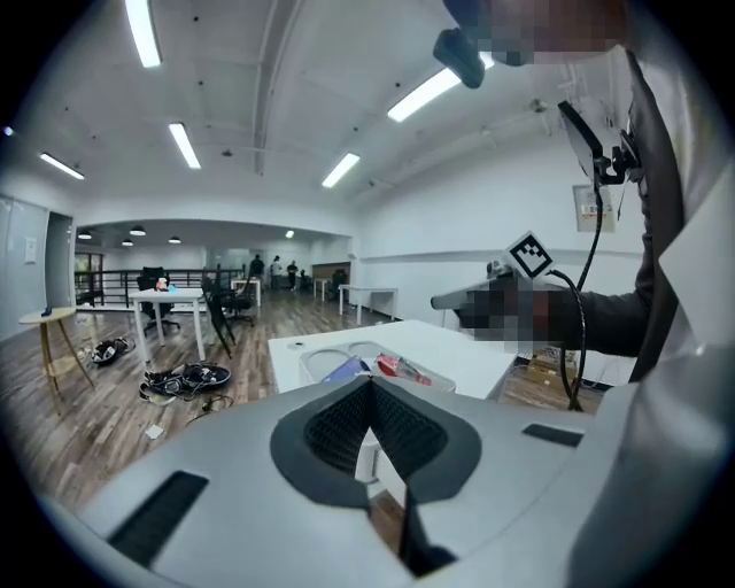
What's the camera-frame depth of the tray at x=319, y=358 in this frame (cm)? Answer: Roughly 32.7 centimetres
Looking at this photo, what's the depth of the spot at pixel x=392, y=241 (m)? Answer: Roughly 3.762 metres
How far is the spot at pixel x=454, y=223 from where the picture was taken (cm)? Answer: Roughly 253.2 centimetres
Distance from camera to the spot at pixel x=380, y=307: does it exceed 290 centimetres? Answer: Yes
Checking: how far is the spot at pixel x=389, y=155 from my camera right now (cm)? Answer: Roughly 274.9 centimetres
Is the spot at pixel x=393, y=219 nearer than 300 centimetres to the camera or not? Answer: No
